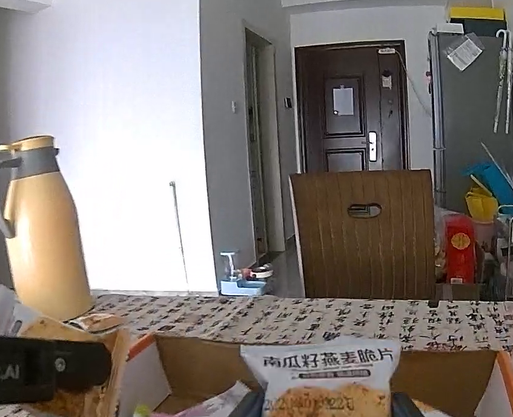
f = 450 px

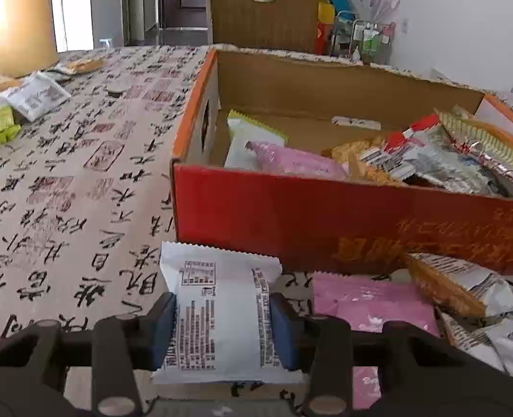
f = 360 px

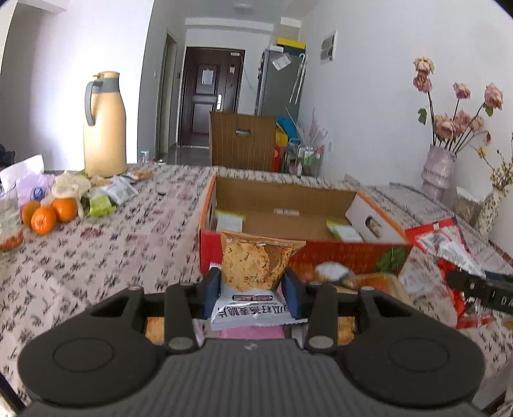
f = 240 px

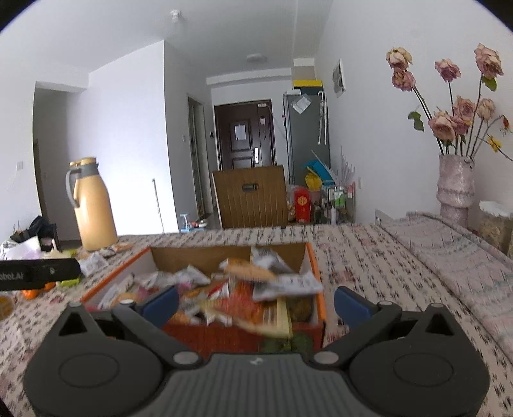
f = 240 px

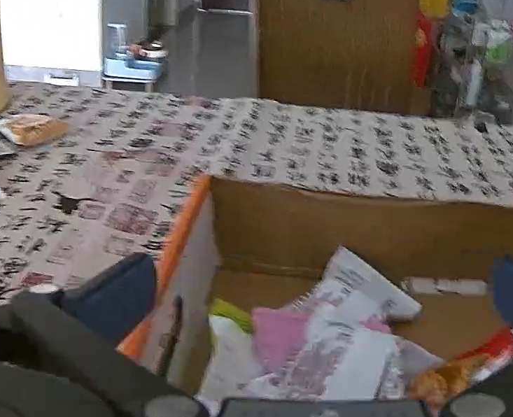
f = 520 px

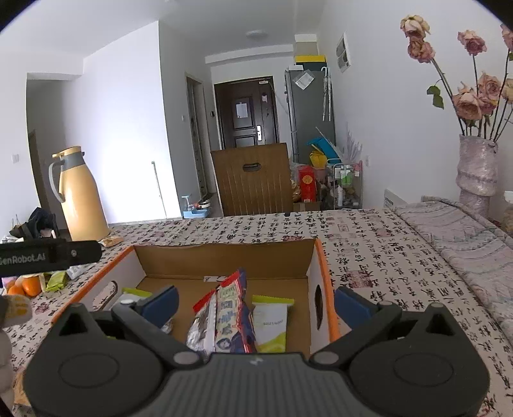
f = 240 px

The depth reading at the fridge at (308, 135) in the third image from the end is 284cm.
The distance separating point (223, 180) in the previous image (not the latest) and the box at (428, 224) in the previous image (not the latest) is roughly 13cm.
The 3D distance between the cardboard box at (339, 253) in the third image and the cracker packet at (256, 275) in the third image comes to 21cm.
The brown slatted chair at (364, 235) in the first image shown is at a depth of 118cm.
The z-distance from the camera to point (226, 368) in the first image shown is 40cm.
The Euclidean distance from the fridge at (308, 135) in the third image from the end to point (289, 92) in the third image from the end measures 64cm.
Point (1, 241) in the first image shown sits 361cm from the camera.
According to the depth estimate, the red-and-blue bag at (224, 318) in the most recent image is 24cm from the camera.
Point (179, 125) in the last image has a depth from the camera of 281cm.
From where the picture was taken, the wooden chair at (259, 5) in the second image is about 103cm away.
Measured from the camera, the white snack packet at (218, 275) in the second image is 15cm away.
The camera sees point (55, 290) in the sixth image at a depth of 38cm.
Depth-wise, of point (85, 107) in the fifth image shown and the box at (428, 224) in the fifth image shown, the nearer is the box at (428, 224) in the fifth image shown.
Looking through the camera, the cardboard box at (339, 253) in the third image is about 30cm away.
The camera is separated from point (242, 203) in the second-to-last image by 32cm.
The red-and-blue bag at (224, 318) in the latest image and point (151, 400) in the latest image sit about 21cm from each other.
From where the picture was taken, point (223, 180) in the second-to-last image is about 31cm away.
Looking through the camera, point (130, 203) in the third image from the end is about 284cm away.
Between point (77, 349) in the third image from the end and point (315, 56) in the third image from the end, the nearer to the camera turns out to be point (77, 349) in the third image from the end.
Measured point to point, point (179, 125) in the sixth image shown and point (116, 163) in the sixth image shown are 98cm apart.
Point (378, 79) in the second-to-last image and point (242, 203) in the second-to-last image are 90cm apart.
